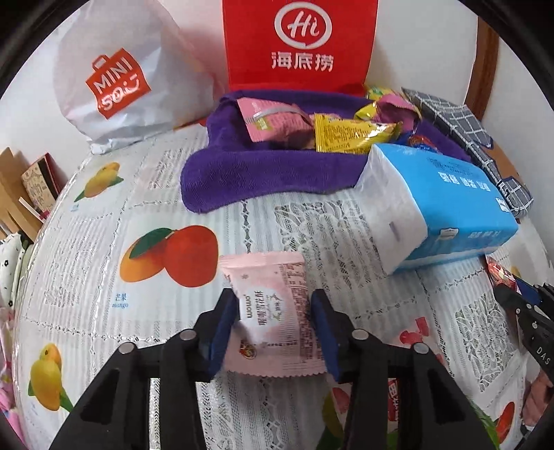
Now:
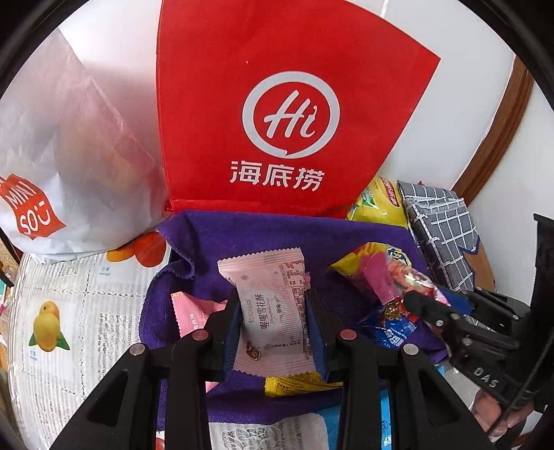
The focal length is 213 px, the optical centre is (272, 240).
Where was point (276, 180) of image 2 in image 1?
[302, 64]
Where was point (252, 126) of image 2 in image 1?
[281, 31]
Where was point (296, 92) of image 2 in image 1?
[302, 11]
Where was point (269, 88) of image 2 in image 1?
[287, 11]
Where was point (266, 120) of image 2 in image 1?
[288, 27]
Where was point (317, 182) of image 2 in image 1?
[330, 64]
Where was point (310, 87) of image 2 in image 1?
[309, 9]
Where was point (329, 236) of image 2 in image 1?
[351, 107]
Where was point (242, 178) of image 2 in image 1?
[280, 64]
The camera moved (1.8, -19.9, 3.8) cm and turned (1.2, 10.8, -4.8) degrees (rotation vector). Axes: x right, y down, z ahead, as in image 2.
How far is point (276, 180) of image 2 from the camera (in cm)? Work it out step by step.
Match in image 1: (302, 64)
Lens distortion: too large to triangulate
Estimated depth ≈ 21.3 cm
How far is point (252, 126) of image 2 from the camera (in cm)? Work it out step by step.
Match in image 1: (281, 31)
Lens distortion: too large to triangulate
Estimated depth ≈ 16.1 cm
